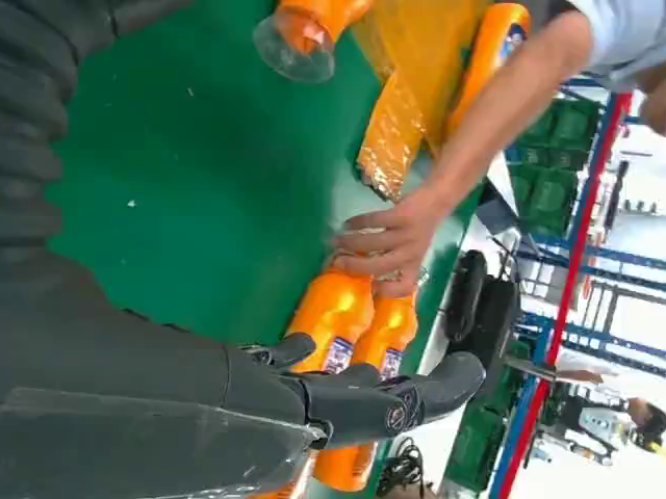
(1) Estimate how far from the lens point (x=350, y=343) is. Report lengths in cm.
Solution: Point (x=350, y=343) sits about 45.6 cm away.
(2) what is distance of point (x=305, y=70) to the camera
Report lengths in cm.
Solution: Close to 36.3 cm.
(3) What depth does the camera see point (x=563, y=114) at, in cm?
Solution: Depth: 254.4 cm.
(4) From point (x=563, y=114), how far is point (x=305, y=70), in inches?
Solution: The distance is about 104.8 in.
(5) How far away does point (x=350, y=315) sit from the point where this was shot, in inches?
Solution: About 17.7 in from the camera.
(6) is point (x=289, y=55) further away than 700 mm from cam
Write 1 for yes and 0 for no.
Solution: 0
